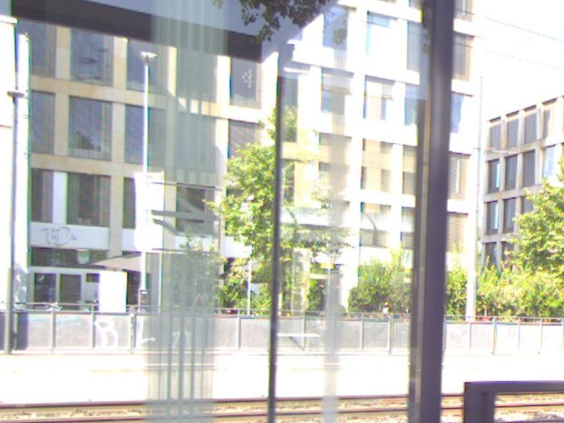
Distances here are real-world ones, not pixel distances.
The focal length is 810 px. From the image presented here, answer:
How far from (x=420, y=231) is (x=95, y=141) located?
147 ft

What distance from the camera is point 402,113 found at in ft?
7.37

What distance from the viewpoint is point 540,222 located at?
34256 millimetres

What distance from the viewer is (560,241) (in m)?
34.9

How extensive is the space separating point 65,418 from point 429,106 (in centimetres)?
850

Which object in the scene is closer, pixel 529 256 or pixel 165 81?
pixel 165 81

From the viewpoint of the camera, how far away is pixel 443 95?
2.36 m

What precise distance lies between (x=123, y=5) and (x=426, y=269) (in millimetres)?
967

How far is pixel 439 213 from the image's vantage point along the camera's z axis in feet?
7.57

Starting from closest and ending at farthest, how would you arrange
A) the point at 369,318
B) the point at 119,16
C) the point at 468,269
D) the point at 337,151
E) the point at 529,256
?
the point at 119,16, the point at 337,151, the point at 369,318, the point at 468,269, the point at 529,256

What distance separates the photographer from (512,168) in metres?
70.5

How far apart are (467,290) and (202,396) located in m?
32.1

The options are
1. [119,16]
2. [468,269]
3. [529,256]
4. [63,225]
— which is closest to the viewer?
[119,16]

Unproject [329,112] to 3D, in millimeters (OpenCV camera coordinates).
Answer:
(182, -335, 2987)

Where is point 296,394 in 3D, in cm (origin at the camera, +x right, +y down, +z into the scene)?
(24, 268, 1234)

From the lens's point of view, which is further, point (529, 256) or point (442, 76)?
point (529, 256)

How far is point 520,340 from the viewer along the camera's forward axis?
19.7m

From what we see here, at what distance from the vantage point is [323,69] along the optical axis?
298 cm

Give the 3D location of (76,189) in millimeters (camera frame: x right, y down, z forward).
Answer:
(-10205, -874, 45305)

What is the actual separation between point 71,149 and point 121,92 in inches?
1758

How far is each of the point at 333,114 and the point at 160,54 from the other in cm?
97

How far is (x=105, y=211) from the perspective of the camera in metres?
45.3
